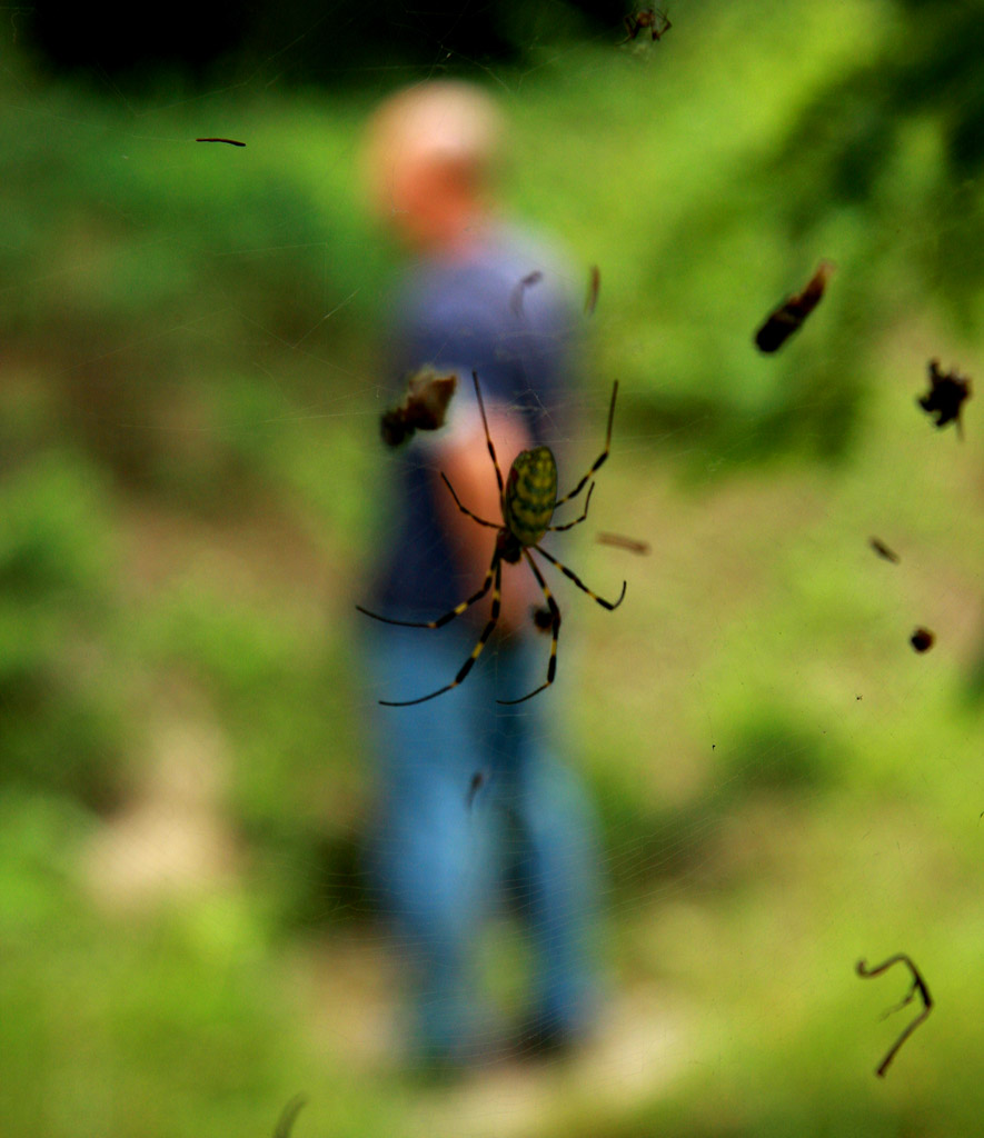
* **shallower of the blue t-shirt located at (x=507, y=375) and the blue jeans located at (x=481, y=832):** blue t-shirt
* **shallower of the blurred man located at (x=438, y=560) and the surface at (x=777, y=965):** blurred man located at (x=438, y=560)
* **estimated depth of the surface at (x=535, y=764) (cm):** 264.3
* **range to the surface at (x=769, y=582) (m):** 2.797
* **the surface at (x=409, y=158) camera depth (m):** 2.253
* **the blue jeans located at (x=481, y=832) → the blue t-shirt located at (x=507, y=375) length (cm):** 93.0
